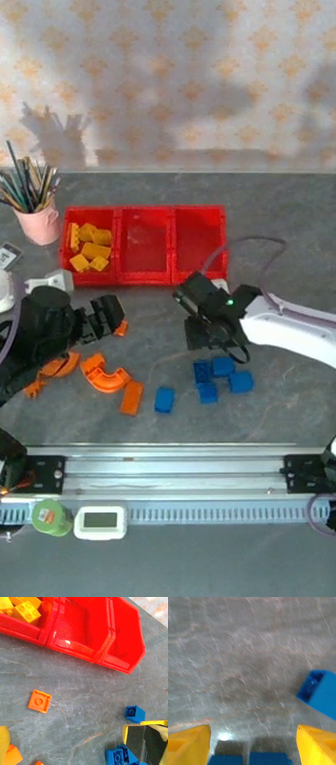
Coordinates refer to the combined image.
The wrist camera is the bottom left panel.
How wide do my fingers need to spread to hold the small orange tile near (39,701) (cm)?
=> 3.5cm
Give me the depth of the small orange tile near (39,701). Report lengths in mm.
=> 240mm
